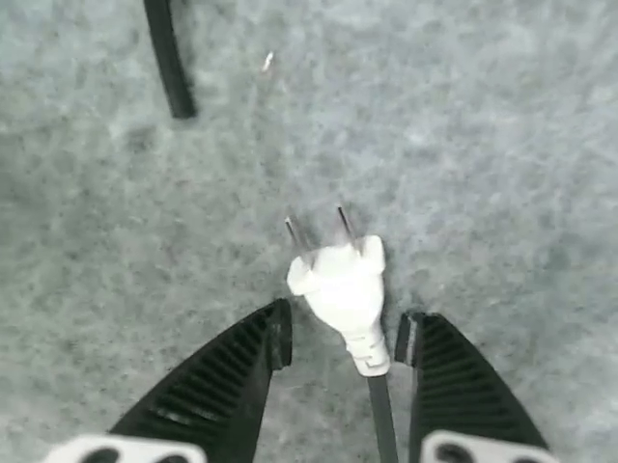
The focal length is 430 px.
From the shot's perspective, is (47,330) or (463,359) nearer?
(463,359)

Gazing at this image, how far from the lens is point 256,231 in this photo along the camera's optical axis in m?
0.114

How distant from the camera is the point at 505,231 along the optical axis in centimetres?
11.0

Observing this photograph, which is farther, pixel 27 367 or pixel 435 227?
pixel 27 367

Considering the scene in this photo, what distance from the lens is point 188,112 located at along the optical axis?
101 millimetres

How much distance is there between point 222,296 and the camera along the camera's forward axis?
0.405ft

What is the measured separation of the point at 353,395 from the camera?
137 mm

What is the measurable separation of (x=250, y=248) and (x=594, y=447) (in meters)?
0.128

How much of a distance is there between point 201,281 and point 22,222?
0.163ft

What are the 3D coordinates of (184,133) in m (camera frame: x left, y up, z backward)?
(0.032, 0.024, -0.105)

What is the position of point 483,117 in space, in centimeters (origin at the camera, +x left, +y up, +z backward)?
(-3.7, 2.6, -9.9)

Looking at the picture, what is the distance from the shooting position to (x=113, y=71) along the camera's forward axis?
0.328 feet

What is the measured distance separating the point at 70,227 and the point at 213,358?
5.6 centimetres

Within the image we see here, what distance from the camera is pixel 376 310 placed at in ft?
0.361

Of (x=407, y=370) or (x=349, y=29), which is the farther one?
(x=407, y=370)

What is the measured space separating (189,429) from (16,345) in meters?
0.089

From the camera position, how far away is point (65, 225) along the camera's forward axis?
0.117 m

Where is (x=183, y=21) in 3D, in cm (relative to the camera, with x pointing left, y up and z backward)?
(2.9, 4.5, -9.4)

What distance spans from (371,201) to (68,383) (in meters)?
0.115

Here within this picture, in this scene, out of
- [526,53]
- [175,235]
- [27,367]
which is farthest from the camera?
[27,367]

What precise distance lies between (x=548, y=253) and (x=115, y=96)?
0.370 ft

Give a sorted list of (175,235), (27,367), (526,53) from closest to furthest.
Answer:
1. (526,53)
2. (175,235)
3. (27,367)

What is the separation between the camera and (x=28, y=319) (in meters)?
0.131
